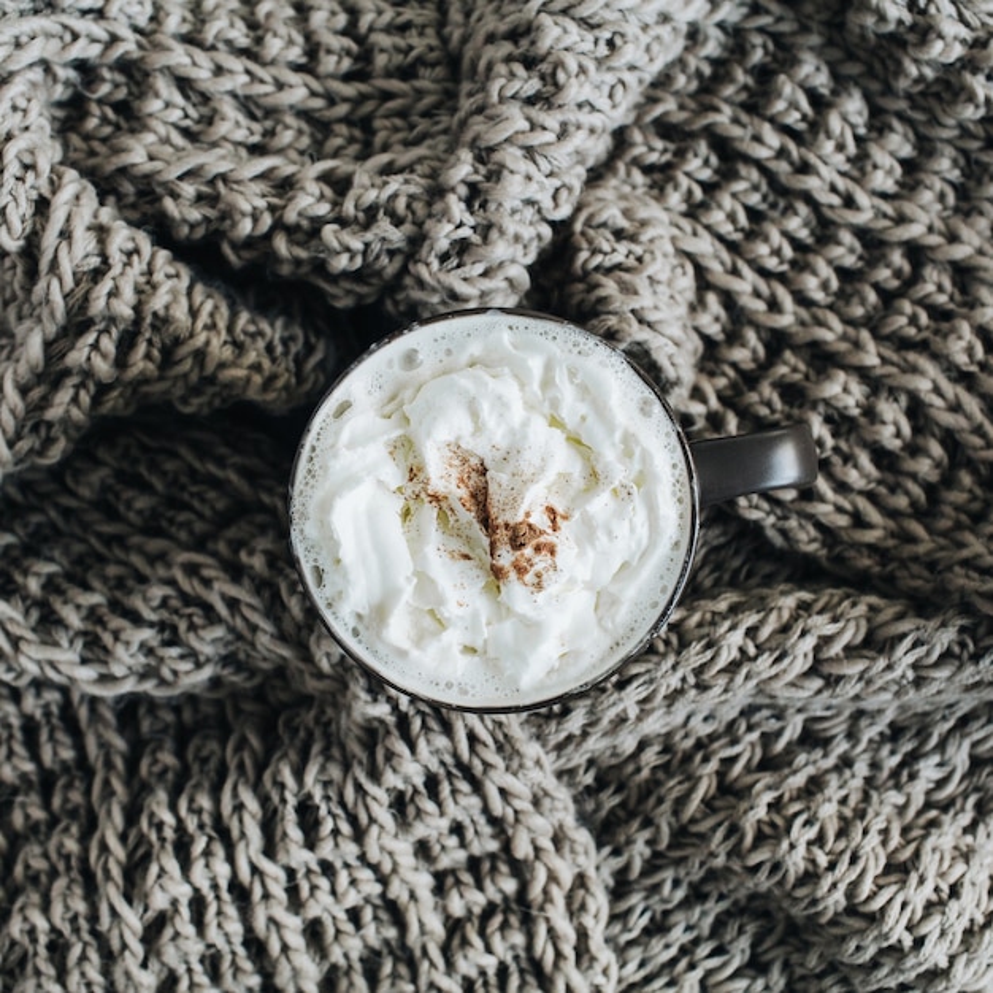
Exceeds 20 centimeters in width: the mug?
No.
Tell me the distance between the mug rim near (621, 659) and the mug near (508, 509). [centimeters]
4.4
Could you estimate how far the mug is from the camera? [centimeters]
40.7
Is the width of the mug handle above 3.3 centimeters?
No.
is the mug rim over 18 centimeters wide
No.
